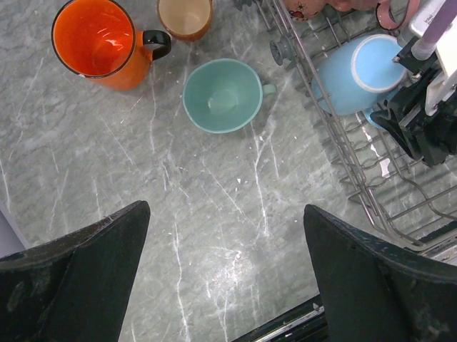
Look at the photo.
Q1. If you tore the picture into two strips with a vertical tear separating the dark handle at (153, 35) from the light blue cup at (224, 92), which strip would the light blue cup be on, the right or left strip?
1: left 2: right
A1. 2

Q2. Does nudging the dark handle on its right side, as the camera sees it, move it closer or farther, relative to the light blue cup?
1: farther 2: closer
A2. 1

